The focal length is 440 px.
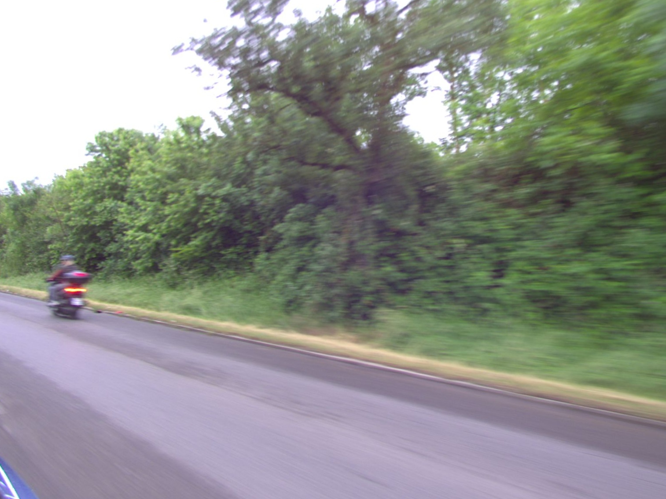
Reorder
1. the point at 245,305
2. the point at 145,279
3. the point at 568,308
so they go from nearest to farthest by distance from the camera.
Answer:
the point at 568,308, the point at 245,305, the point at 145,279

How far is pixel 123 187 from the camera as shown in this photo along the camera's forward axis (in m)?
25.3

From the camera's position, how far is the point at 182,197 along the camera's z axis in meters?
18.1

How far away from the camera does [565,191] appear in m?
10.6

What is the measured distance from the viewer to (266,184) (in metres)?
16.9

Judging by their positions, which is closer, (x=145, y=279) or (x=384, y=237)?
(x=384, y=237)

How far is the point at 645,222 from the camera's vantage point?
8.13m

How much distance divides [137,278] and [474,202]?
1903 centimetres

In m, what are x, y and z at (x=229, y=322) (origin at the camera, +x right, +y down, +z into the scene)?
(-3.04, 2.07, 12.96)

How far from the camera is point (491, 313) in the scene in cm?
966

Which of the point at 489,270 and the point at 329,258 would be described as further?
the point at 329,258

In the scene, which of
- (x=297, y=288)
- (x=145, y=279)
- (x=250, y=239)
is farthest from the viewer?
(x=145, y=279)

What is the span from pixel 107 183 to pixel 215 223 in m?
10.7

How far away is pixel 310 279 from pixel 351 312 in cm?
313

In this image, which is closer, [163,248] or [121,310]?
[121,310]

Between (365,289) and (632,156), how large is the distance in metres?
6.50

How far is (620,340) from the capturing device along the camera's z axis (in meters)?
7.47

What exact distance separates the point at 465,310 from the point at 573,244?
2519 mm

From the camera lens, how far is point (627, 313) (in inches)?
291

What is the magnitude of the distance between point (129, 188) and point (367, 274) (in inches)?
737

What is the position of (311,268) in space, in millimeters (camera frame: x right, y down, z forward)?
(-658, 557, 13437)

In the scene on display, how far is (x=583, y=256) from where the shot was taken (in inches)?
330

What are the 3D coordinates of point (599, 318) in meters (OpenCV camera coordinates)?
(4.84, 1.21, 7.81)
